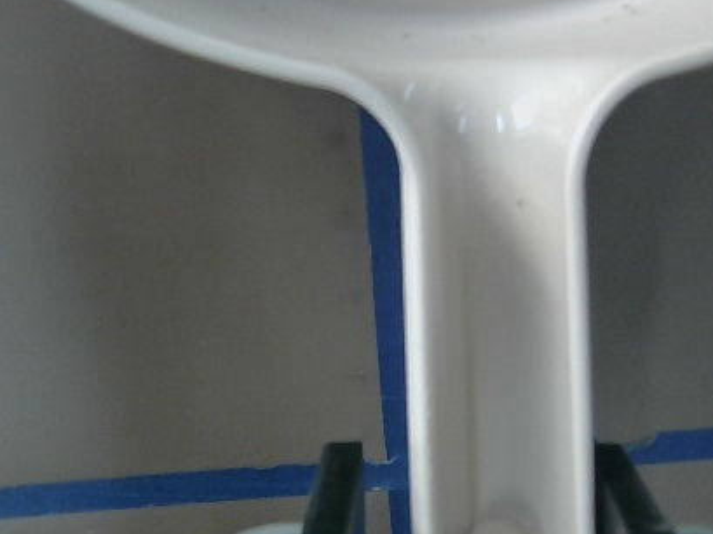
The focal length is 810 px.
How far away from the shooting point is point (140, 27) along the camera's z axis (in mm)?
144

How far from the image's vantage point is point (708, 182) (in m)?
0.201

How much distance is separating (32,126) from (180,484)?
99 mm

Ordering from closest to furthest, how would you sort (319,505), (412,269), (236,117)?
(319,505)
(412,269)
(236,117)

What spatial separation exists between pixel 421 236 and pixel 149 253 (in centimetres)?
9.4

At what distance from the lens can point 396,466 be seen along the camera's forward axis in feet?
0.707

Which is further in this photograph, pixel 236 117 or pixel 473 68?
pixel 236 117

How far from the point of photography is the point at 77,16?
0.196 meters

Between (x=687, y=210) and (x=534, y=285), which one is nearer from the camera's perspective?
(x=534, y=285)

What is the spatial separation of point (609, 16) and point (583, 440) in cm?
9.4

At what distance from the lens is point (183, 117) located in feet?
0.657

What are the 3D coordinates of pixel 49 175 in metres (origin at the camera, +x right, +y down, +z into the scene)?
(-0.075, -0.022, 0.206)

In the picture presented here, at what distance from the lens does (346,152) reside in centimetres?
20.0

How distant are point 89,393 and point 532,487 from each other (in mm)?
127

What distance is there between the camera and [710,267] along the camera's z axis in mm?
206

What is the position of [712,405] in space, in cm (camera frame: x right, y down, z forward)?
(9.7, 3.8, 21.2)

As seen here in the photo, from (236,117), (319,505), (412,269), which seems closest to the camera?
(319,505)

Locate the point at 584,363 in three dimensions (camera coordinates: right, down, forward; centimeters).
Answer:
(3.9, 1.7, 13.7)

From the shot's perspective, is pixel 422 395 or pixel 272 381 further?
pixel 272 381

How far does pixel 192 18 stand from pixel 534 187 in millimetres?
68

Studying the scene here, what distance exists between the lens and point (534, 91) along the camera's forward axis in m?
0.141

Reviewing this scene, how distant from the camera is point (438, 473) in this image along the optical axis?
0.140 meters

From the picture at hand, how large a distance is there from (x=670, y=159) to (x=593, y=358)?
0.055 meters
